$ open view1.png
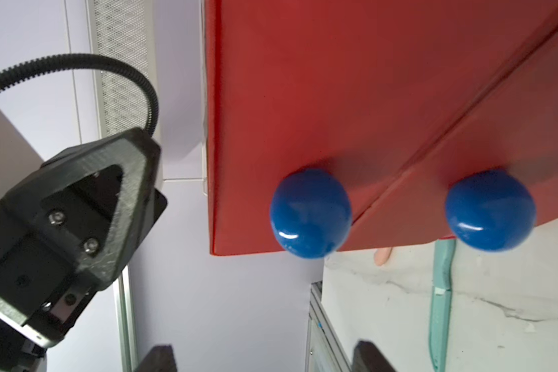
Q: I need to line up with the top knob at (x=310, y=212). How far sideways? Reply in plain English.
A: About 17 mm to the right, I think.
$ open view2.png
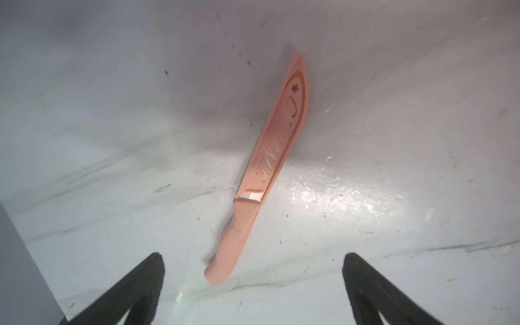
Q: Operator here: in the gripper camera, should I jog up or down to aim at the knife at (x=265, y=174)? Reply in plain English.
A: Move up in the image.
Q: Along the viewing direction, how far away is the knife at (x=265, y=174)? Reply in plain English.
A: Approximately 115 mm.
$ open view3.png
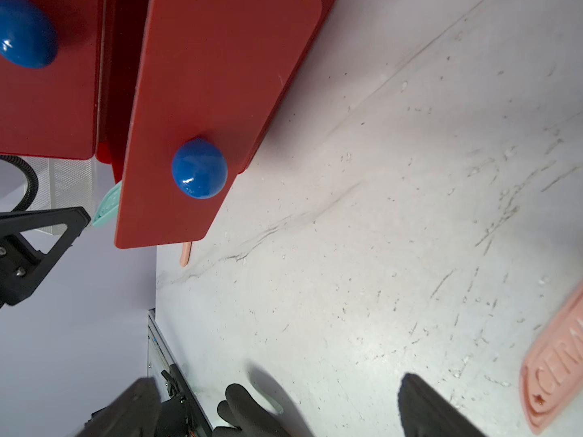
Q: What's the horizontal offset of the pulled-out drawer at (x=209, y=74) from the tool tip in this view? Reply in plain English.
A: 33 mm to the left, approximately.
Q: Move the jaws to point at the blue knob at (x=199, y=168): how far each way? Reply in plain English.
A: It needs 43 mm to the left and 50 mm up.
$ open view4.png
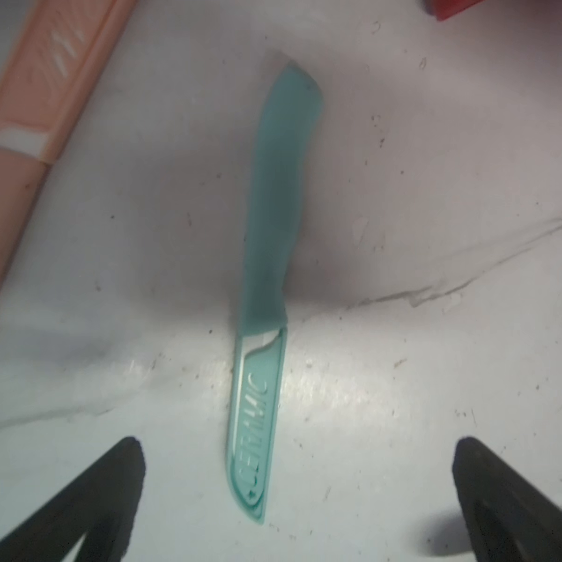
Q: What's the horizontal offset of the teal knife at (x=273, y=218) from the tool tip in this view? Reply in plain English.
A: For the teal knife at (x=273, y=218): 11 mm to the left.
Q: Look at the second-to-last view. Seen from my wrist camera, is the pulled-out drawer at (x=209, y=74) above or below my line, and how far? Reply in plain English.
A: Around 94 mm up, I think.
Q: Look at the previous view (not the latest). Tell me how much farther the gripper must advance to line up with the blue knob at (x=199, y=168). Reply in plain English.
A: 91 mm forward.
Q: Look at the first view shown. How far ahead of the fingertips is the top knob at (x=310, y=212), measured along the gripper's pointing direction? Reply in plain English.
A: 34 mm.
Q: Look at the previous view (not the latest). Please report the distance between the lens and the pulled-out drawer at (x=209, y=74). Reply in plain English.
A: The depth is 134 mm.
